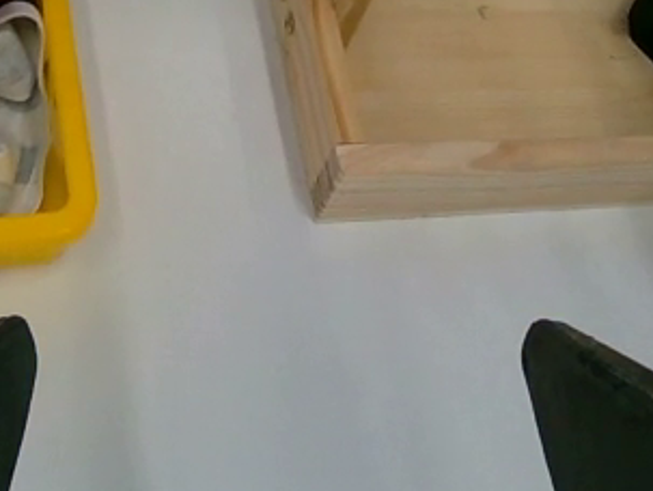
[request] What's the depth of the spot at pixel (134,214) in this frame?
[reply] It's 0.411m away.
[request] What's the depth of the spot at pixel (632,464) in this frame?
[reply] It's 0.106m away.
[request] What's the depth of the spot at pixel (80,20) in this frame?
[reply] It's 0.451m away.
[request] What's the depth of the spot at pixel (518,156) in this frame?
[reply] It's 0.426m away.
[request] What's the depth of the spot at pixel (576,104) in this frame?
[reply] It's 0.516m away.
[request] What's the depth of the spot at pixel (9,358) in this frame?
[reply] It's 0.132m away.
